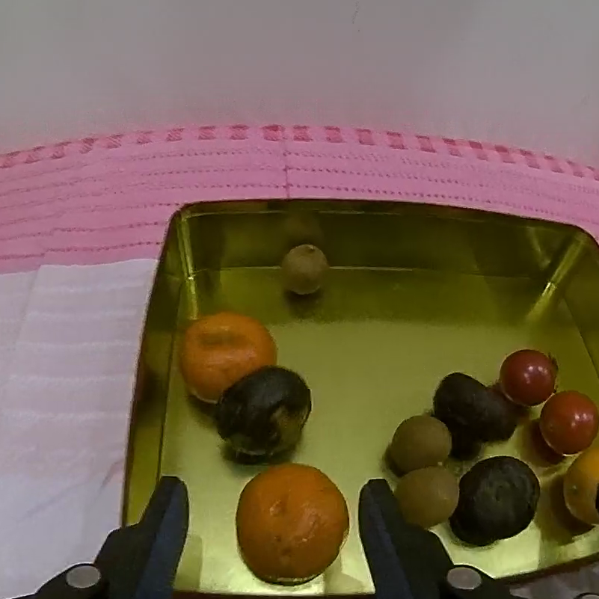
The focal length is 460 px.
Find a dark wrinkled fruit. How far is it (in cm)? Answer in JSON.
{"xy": [262, 413], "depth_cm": 16.8}
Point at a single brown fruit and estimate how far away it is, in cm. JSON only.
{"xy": [304, 268], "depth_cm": 22.9}
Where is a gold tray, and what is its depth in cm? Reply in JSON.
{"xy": [419, 237], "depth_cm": 23.4}
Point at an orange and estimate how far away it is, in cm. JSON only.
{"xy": [292, 521], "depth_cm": 14.7}
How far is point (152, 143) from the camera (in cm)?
32.9
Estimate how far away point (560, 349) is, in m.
0.23
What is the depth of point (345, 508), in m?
0.15
